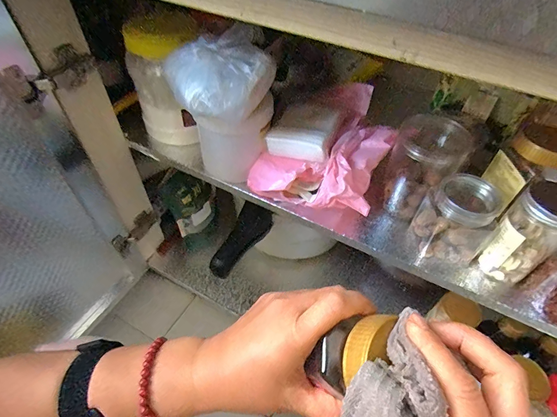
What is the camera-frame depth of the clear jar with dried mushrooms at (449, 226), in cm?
40.2
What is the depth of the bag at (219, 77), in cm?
40.6
